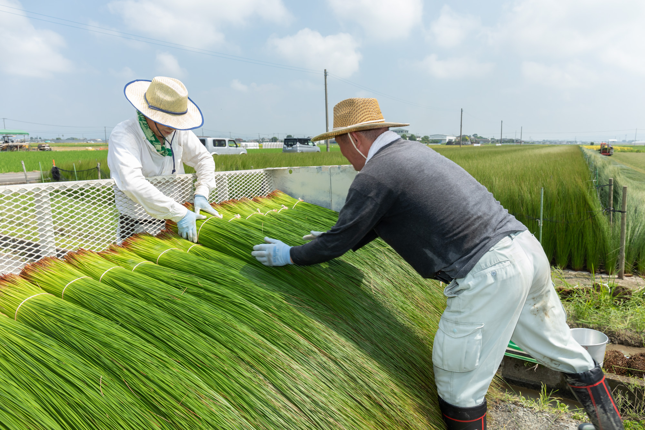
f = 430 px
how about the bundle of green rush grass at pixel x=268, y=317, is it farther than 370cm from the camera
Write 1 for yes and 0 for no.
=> 0
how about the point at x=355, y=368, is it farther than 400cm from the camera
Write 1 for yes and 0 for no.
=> 0
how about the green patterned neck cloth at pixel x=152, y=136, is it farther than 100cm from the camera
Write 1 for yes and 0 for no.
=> 1
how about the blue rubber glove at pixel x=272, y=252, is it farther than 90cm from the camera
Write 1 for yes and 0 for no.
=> 1
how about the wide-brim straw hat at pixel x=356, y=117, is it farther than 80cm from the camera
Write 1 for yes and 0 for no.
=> 1
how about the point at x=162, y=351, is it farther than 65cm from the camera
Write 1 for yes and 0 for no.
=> 1
